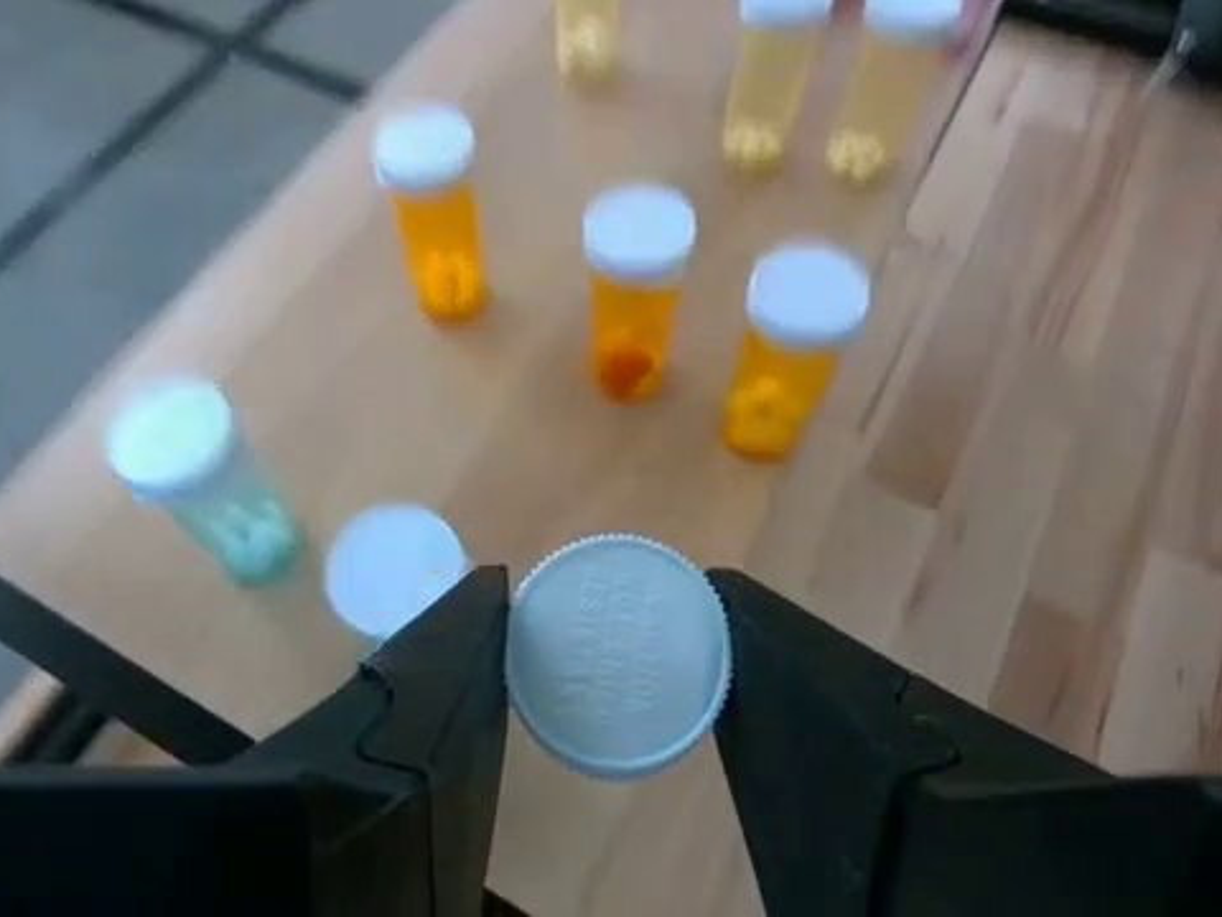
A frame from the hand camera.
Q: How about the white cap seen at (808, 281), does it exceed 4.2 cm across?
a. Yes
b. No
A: b
